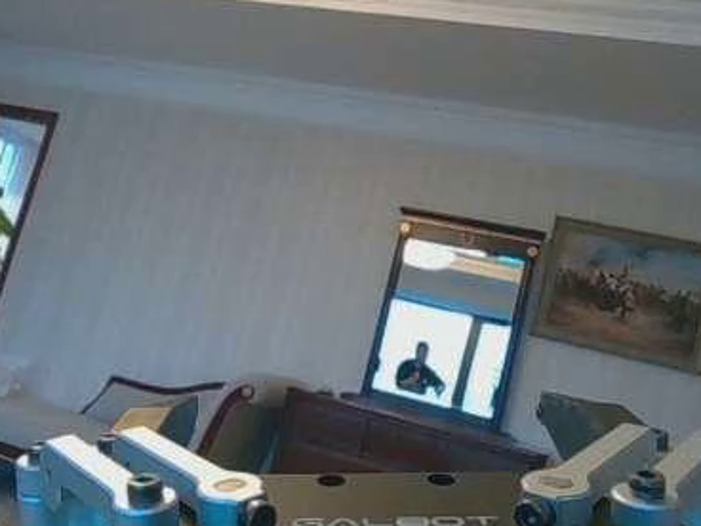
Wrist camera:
Q1. Checking: how far is point (568, 157) from my camera right now?
[A] 4.3 feet
[B] 12.3 feet
[C] 7.3 feet
[D] 20.8 feet
A1. [B] 12.3 feet

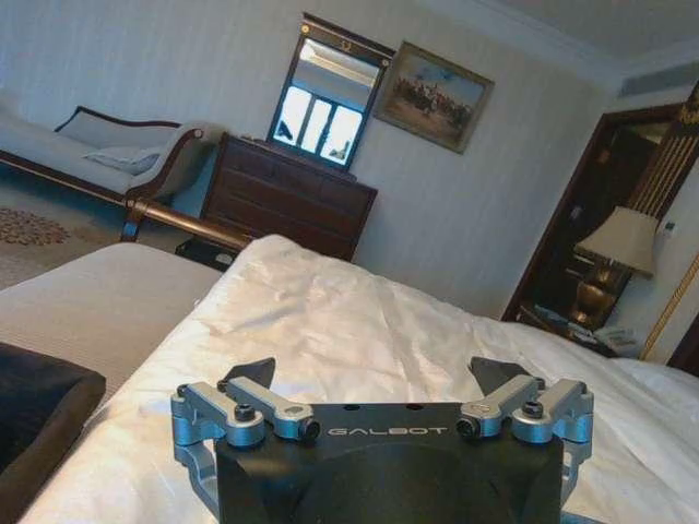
Q2. Checking: how far is point (555, 257) from my camera right now?
[A] 11.7 feet
[B] 2.5 feet
[C] 5.5 feet
[D] 25.1 feet
A2. [A] 11.7 feet

